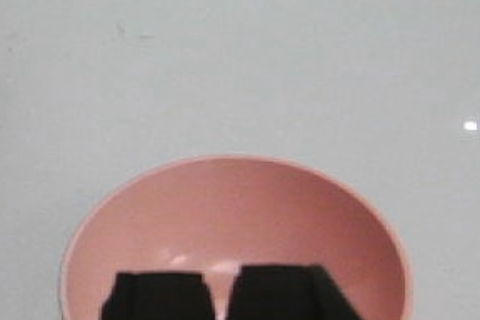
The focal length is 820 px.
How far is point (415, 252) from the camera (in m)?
0.401
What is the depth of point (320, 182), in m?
0.359
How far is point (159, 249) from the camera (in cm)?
36.9
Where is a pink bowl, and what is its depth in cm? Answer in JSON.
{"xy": [209, 215], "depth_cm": 37.5}
